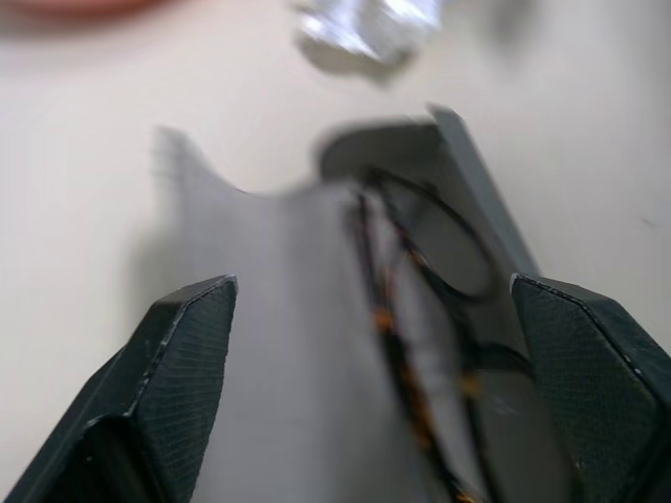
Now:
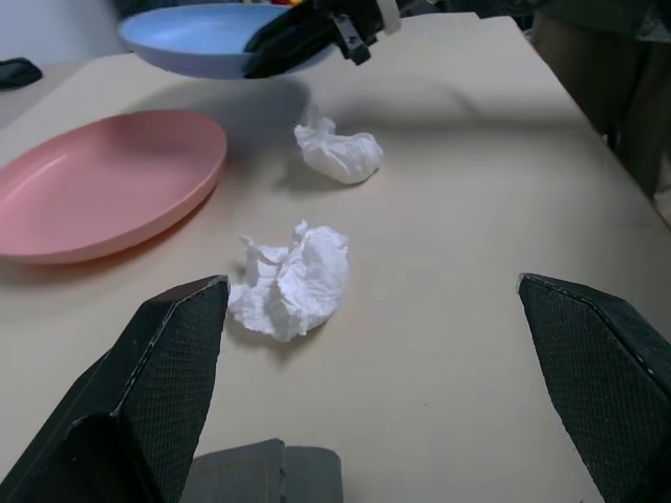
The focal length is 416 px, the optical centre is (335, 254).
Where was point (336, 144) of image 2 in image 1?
out of view
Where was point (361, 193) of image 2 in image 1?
out of view
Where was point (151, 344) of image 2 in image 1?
on the gripper
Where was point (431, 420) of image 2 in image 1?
[551, 110]
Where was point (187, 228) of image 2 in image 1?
out of view
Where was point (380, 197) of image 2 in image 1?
out of view
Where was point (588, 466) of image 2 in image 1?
on the gripper
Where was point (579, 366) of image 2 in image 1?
on the gripper
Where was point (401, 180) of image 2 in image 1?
out of view
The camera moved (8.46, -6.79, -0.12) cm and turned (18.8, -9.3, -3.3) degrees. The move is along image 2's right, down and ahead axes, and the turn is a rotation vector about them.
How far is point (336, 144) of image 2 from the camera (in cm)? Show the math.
In image 1: out of view, so can't triangulate
Estimated depth ≈ 28.9 cm
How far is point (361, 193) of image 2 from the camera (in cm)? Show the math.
In image 1: out of view, so can't triangulate
Estimated depth ≈ 29.2 cm
